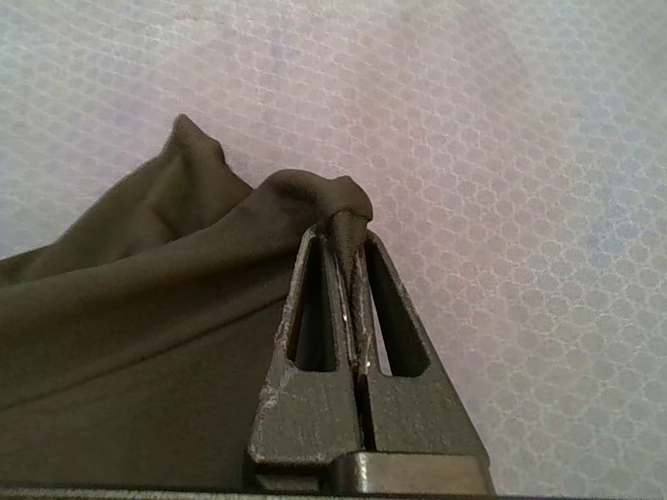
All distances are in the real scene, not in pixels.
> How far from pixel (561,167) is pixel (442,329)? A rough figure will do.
Roughly 8 centimetres
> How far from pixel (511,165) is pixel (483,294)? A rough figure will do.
Roughly 5 centimetres
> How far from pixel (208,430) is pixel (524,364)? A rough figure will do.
Roughly 10 centimetres
